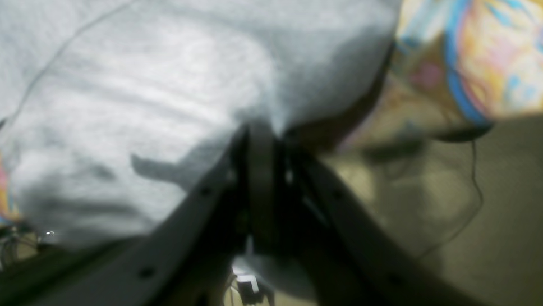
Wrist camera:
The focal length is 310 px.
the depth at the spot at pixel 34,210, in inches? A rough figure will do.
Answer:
5 in.
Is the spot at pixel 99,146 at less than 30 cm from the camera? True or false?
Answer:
True.
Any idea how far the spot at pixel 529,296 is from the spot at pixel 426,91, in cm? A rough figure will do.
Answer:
104 cm.
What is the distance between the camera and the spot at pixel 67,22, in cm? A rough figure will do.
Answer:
13 cm.
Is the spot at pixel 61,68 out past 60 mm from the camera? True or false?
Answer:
True.
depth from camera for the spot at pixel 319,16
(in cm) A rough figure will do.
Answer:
12 cm.
